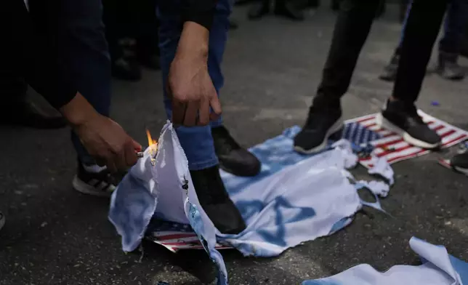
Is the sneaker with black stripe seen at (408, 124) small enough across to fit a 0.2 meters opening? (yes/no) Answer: Yes.
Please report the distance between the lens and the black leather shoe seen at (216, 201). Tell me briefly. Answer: Estimated at 2.08 meters.
